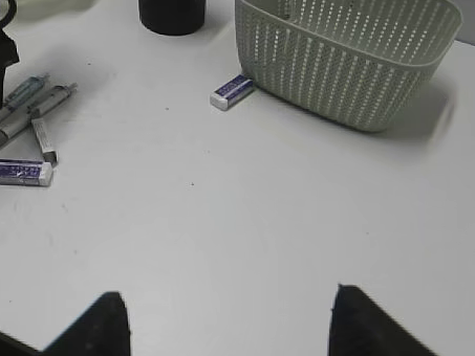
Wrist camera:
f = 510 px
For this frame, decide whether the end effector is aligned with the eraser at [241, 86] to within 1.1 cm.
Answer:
No
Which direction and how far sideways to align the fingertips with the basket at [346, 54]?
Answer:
Right by 10.6 cm
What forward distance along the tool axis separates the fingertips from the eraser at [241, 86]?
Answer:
Approx. 43.7 cm
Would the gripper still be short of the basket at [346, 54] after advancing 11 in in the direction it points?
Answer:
Yes
